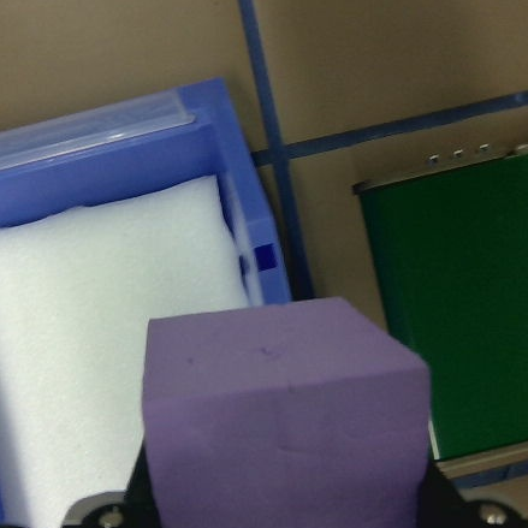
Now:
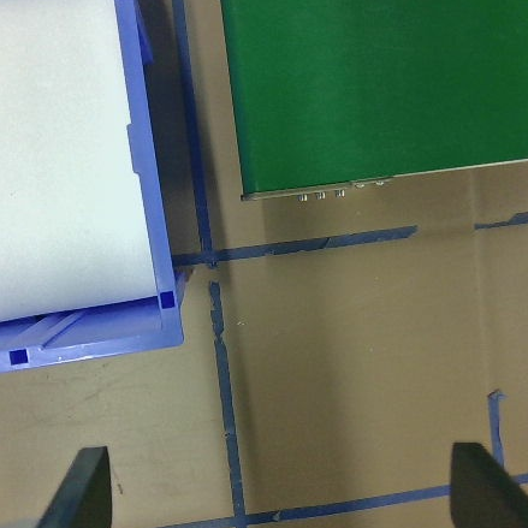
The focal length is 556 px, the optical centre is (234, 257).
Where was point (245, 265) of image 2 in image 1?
out of view
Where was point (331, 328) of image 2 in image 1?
out of view
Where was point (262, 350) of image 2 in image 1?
out of view
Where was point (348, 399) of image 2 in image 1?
out of view
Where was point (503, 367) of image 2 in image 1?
out of view
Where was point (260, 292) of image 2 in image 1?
out of view
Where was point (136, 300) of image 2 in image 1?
out of view
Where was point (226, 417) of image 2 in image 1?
out of view
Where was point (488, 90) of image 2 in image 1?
out of view
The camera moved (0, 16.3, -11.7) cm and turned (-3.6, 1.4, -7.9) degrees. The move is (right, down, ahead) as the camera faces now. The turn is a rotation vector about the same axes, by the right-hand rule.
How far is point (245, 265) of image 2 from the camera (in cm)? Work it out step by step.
Match in image 1: out of view, so can't triangulate
Depth ≈ 47.6 cm
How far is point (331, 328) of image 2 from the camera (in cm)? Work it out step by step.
Match in image 1: out of view, so can't triangulate
Depth ≈ 48.3 cm
